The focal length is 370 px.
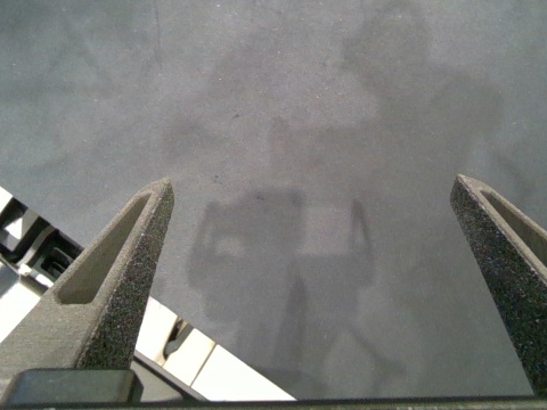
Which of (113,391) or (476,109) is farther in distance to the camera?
(476,109)

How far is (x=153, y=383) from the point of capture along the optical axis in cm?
29.2

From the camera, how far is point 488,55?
0.834 ft

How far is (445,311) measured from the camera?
0.264 meters

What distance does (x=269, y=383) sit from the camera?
27.2cm

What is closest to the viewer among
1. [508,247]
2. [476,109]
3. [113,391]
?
[113,391]

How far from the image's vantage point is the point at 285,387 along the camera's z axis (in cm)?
26.9

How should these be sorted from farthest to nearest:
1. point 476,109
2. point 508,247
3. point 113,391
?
1. point 476,109
2. point 508,247
3. point 113,391

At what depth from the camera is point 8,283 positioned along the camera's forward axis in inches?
12.09

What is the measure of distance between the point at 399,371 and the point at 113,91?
0.935 feet

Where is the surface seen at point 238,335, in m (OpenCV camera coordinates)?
(-0.025, 0.094, 0.267)

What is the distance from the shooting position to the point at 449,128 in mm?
257

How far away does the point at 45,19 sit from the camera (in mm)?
255

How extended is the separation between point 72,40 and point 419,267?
290 mm

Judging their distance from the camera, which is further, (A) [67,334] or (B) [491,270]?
(B) [491,270]

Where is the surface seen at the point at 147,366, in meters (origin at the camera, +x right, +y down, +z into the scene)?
(-0.099, 0.126, 0.291)

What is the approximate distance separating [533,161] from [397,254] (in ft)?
0.388

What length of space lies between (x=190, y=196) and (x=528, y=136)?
24.3 centimetres

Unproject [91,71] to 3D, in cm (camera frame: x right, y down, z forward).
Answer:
(-12.5, -9.2, 25.7)

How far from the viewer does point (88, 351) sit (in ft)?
0.227

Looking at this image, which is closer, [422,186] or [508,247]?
[508,247]

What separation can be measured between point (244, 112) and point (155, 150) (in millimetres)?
67

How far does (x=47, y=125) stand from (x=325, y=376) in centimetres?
26.5
